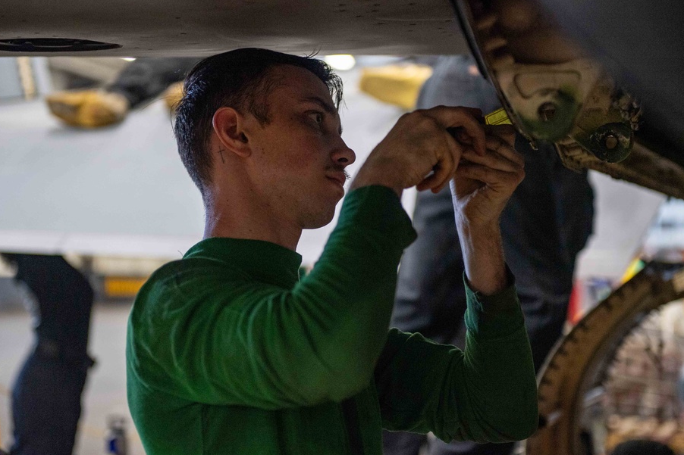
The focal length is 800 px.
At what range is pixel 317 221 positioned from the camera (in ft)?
2.85

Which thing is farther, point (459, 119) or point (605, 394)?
point (605, 394)

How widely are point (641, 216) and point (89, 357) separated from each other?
217cm

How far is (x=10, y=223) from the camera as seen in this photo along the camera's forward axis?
3.30 m

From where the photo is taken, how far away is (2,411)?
4.04 meters

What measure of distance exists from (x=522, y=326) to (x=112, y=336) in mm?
5446

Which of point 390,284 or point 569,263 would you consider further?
point 569,263

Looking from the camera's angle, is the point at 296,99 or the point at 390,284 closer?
the point at 390,284

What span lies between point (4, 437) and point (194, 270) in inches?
131

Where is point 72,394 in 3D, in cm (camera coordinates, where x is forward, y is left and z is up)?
(262, 88, -54)

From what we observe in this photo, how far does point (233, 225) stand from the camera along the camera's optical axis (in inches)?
34.3

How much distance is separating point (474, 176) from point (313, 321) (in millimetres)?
290

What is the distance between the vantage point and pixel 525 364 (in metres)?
0.98

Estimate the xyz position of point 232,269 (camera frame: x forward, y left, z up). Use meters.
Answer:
(0.82, 0.11, -0.04)

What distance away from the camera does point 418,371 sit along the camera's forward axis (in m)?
1.02

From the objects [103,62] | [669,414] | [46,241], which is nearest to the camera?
[46,241]

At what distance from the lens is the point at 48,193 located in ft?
11.1

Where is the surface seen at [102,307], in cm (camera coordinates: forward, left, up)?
(730, 217, -73)

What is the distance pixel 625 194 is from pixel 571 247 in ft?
4.84

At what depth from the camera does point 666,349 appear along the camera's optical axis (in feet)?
12.8

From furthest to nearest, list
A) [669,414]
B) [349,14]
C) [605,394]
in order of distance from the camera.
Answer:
1. [669,414]
2. [605,394]
3. [349,14]

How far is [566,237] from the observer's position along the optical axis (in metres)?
1.95

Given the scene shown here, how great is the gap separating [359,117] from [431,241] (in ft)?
4.71
